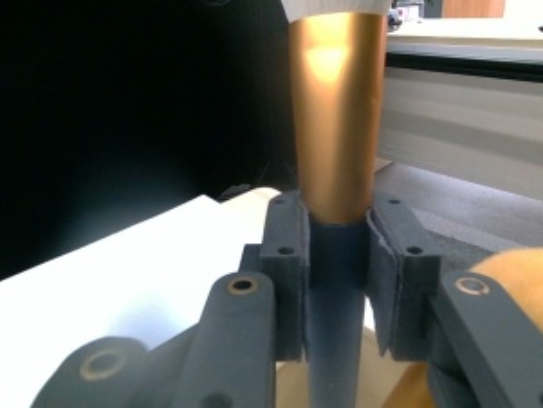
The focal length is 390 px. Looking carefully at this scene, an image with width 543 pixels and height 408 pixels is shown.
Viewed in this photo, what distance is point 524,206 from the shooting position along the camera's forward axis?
59.21 inches

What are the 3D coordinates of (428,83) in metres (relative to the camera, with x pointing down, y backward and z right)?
(-0.418, -1.323, 0.548)

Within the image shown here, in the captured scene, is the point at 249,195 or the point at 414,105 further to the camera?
the point at 414,105

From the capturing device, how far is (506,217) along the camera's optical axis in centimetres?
146.5

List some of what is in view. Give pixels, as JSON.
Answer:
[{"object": "upright makeup brush", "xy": [338, 120]}]

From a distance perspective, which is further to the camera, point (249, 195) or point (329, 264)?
point (249, 195)

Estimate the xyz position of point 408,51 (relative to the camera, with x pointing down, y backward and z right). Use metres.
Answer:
(-0.405, -1.009, 0.364)

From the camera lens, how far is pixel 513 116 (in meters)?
1.143

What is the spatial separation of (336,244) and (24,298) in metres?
0.410

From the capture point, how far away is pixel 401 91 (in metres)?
1.423

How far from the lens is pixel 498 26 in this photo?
4.272 ft

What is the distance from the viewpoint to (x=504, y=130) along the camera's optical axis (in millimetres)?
1177

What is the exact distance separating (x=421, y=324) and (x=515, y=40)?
1240mm

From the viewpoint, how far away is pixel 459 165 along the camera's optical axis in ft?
4.431

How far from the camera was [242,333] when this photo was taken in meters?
0.058

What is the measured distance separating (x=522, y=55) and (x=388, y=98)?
67.5 centimetres

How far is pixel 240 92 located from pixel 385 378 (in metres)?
0.912

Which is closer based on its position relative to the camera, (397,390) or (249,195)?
(397,390)
